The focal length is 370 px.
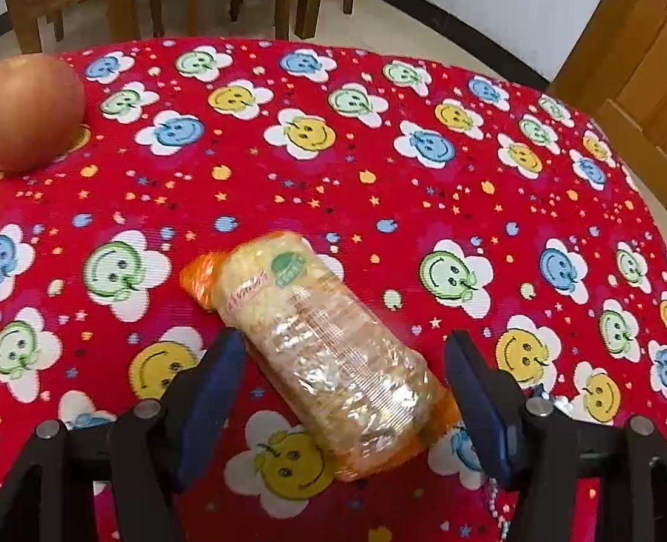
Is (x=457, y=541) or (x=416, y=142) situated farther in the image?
(x=416, y=142)

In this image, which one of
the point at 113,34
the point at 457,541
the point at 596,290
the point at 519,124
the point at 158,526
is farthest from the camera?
the point at 113,34

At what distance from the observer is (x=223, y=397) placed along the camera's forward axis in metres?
0.10

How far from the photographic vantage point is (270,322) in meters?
0.12

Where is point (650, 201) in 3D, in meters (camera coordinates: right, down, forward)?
(1.405, -0.271, 1.192)

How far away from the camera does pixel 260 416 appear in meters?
0.12

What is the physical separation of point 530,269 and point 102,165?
22.9cm

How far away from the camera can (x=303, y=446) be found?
120 mm

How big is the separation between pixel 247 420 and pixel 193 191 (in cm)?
10.5

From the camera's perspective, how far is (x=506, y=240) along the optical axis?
0.18 m

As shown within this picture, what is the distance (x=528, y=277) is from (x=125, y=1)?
1116 millimetres

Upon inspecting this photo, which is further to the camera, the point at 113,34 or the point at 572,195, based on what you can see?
the point at 113,34

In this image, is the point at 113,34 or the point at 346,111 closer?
the point at 346,111

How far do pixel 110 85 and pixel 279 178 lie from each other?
5.79 inches

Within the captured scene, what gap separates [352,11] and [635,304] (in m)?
1.81

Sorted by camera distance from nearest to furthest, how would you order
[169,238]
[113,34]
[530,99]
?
1. [169,238]
2. [530,99]
3. [113,34]

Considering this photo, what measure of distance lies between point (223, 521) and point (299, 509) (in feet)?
0.09

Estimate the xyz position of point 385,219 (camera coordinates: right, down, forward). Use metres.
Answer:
(0.024, -0.024, 0.172)

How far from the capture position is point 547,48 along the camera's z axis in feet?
3.79

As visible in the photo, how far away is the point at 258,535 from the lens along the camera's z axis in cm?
10.2

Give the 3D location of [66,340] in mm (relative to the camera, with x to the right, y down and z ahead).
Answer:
(-107, 30, 120)

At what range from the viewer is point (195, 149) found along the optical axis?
176 mm

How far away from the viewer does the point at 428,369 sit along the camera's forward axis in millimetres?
127
